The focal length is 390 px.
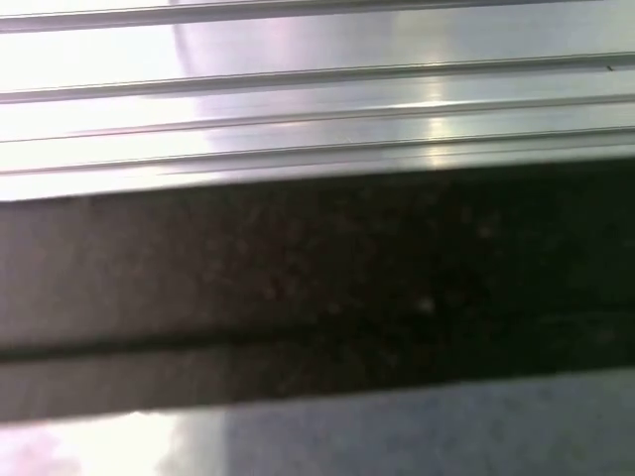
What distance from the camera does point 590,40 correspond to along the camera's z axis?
203 millimetres

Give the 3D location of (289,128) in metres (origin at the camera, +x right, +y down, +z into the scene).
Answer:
(-0.014, -0.057, 0.197)

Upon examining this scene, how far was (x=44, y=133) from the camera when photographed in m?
0.192

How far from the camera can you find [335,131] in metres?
0.197

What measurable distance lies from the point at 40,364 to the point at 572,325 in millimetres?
241

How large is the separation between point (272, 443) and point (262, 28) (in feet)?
0.663

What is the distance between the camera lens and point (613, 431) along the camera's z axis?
0.168m

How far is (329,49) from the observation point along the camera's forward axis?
199 millimetres

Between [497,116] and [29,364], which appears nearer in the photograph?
[29,364]

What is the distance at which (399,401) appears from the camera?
0.181 metres

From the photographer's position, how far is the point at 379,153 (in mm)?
197

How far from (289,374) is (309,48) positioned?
6.35 inches

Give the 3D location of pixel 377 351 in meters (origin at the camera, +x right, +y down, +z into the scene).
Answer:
(0.027, 0.050, 0.180)

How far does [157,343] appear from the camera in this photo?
174 millimetres

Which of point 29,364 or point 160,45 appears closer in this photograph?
point 29,364

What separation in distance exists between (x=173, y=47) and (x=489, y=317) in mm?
203

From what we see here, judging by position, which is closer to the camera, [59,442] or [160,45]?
[59,442]

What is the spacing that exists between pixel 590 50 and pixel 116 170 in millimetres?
251

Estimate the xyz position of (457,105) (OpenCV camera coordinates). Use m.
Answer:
(0.072, -0.070, 0.199)

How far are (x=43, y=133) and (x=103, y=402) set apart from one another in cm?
13.3

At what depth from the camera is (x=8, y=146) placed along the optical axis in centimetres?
19.2
